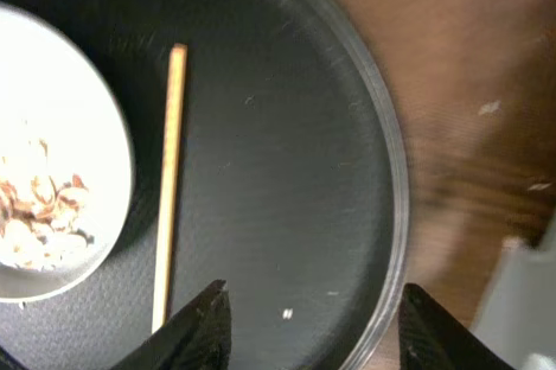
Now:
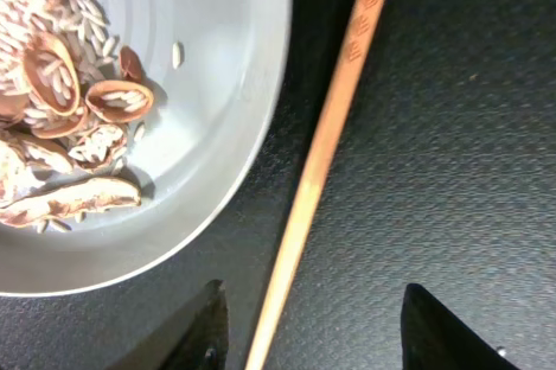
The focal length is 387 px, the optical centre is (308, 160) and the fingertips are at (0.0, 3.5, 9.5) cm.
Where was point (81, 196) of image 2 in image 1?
[59, 247]
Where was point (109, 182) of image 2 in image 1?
[73, 237]
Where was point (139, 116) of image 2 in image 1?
[82, 203]
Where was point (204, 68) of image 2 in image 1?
[107, 177]
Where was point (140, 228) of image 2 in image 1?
[85, 259]
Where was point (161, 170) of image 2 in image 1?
[93, 227]
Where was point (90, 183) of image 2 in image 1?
[63, 239]
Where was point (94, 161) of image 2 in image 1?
[63, 228]
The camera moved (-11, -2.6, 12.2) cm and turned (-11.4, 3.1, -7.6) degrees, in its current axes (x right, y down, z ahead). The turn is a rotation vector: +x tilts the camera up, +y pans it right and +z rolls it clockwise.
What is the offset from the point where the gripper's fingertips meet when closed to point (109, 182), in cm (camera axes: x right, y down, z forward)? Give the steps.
Same point in image 1: (73, 237)
Lens distortion: too large to triangulate
Depth ≈ 12.7 cm
Right of the camera = (x − centre x) × depth / focal length = (109 − 308) × 12.7 / 387 = -6.5 cm
Down from the camera = (y − centre y) × depth / focal length = (182 − 160) × 12.7 / 387 = 0.7 cm
From the fingertips = (right, down, depth) − fingertips = (-6.5, 0.7, 12.7) − (0.0, 3.5, 9.5) = (-6.5, -2.8, 3.2) cm
If I closed now, would that point be between the fingertips? no
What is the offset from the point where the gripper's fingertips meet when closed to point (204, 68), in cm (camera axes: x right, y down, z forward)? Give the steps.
Same point in image 1: (107, 177)
Lens distortion: small
Corrected for the turn = (107, 177) rotated by (11.4, -3.1, 7.6) degrees = (80, 69)
Parallax in x = 80 − 204 = -124 px
Pixels from centre = 80 − 308 = -228 px
Depth = (focal length × move right − pixels from centre × move ahead) / parallax = (387 × (-11) − (-228) × 12.2) / (-124) = (-4257 − (-2781.6)) / (-124) = -1475.4 / (-124) = 11.9 cm
Right of the camera = (x − centre x) × depth / focal length = (204 − 308) × 11.9 / 387 = -3.2 cm
Down from the camera = (y − centre y) × depth / focal length = (68 − 160) × 11.9 / 387 = -2.8 cm
From the fingertips = (right, down, depth) − fingertips = (-3.2, -2.8, 11.9) − (0.0, 3.5, 9.5) = (-3.2, -6.3, 2.4) cm
If I closed now, would that point be between the fingertips? no
